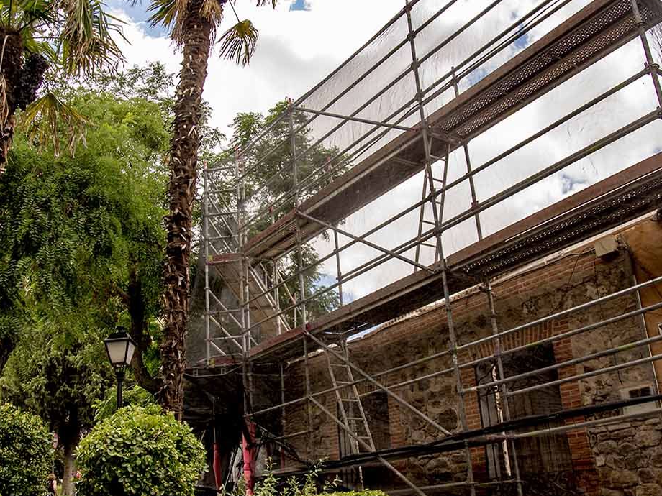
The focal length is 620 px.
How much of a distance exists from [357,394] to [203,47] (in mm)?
5622

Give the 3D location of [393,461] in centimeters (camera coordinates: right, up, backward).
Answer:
(100, -343, -984)

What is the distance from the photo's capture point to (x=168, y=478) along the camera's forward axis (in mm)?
5133

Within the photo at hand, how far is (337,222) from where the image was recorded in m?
10.1

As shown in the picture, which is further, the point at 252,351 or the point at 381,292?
the point at 252,351

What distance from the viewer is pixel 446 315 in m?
8.89

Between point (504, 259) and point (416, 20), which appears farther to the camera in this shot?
point (416, 20)

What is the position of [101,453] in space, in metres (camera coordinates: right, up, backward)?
(-1.91, -1.71, -5.06)

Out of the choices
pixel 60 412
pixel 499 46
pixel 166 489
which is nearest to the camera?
pixel 166 489

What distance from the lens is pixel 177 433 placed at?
544 cm

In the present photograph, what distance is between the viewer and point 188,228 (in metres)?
7.72

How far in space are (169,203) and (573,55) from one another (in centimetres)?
509

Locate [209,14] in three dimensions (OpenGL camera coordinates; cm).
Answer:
(-176, 336, -898)

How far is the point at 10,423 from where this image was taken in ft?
21.1

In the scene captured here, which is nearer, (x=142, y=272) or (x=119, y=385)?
(x=119, y=385)

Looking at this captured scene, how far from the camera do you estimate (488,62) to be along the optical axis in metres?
7.83

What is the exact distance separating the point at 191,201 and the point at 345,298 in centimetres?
283

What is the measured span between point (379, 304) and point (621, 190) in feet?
11.3

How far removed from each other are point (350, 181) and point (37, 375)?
1480 centimetres

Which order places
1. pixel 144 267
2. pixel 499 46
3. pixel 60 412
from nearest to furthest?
1. pixel 499 46
2. pixel 144 267
3. pixel 60 412

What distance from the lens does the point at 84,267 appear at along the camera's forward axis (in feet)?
32.6

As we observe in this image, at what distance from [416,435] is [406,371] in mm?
1002

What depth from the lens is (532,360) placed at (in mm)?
8365
